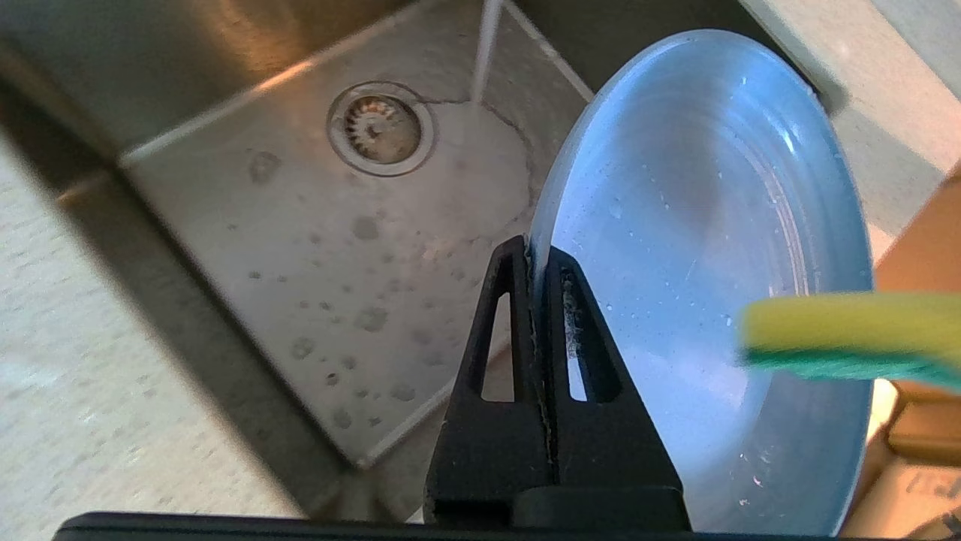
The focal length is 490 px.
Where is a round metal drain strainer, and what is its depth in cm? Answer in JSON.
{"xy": [378, 122], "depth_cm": 53.0}
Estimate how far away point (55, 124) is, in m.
0.366
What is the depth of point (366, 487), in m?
0.425
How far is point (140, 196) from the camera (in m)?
0.442
